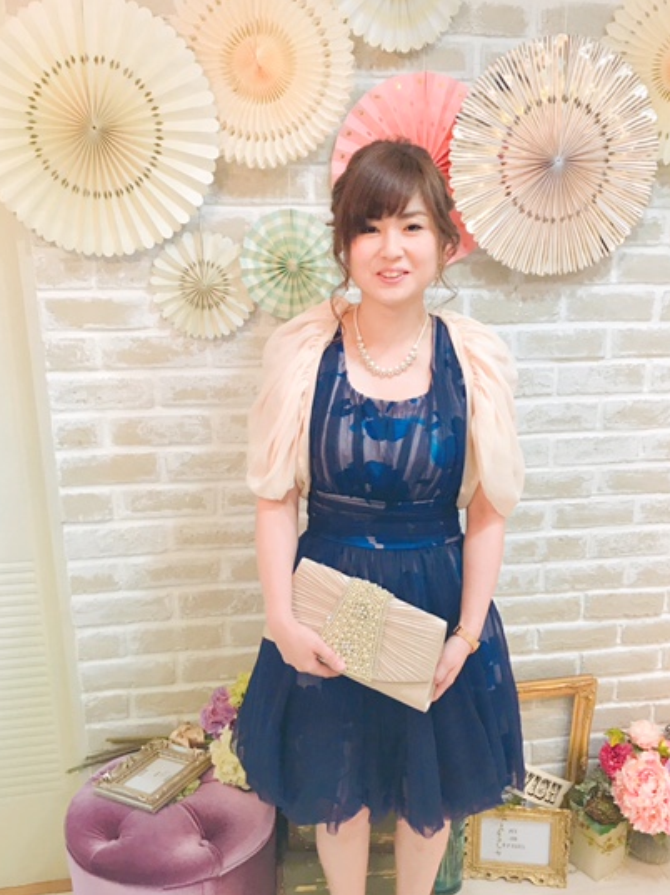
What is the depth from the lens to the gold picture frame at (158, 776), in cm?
181.2
